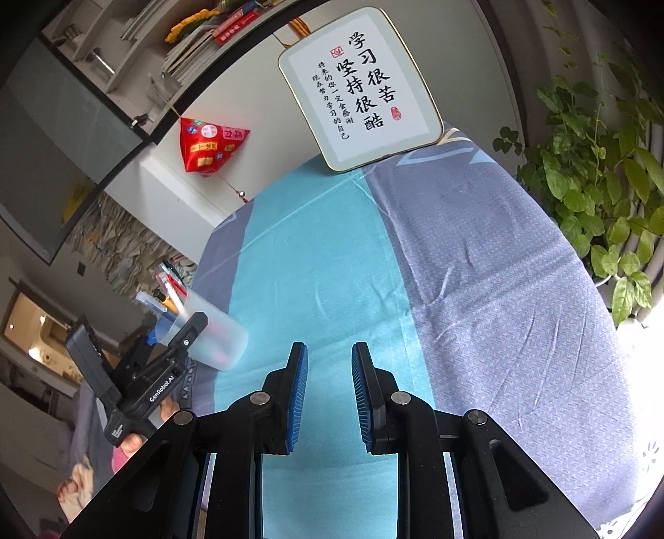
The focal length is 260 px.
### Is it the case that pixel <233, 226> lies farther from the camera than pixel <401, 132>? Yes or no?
Yes

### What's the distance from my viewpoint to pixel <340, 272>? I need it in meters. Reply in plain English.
From the lens, pixel <340, 272> is about 0.271 m away.

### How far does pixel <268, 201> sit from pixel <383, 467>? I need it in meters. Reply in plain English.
The straight-line distance between pixel <383, 467> and pixel <268, 201> is 0.491 m.

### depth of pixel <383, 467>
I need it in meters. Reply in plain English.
From the lens, pixel <383, 467> is about 0.141 m away.

